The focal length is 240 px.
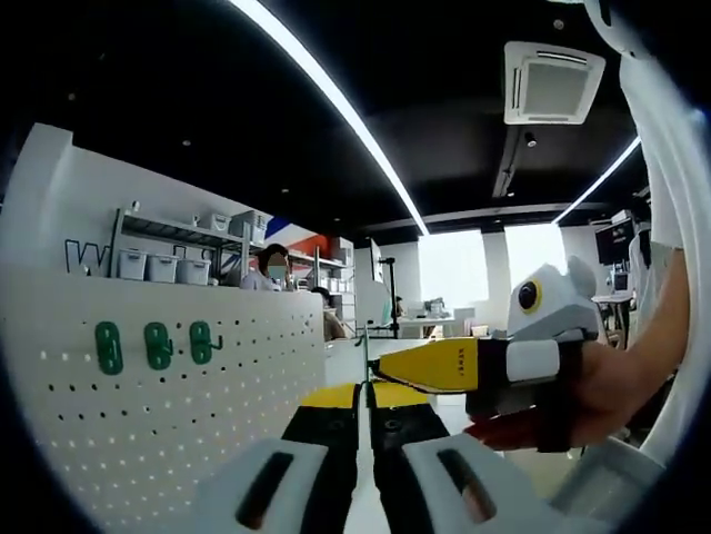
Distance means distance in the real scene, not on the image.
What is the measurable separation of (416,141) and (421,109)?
23.65 inches

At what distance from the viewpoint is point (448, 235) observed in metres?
5.372

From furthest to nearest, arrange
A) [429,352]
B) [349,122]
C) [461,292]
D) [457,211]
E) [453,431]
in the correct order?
[461,292], [457,211], [349,122], [453,431], [429,352]

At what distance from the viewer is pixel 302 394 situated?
336 millimetres

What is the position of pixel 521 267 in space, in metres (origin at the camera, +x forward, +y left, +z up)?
(4.691, -3.908, 0.109)

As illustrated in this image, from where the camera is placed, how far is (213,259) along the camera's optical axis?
8.781 feet

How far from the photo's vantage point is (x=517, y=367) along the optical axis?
0.088 meters

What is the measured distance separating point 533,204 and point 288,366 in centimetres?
544.2

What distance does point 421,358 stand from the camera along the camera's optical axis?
9.9 cm

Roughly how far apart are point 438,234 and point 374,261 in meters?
3.934

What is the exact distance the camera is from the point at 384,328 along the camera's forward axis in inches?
83.60

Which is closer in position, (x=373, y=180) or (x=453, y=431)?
(x=453, y=431)

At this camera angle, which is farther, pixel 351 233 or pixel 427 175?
pixel 351 233

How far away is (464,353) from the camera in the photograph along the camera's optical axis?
0.095m

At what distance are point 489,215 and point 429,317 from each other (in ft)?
9.309

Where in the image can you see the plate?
(167, 433)

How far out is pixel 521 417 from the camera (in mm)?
114

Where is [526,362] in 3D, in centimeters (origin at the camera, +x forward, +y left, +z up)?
(8.7, -8.1, -4.4)
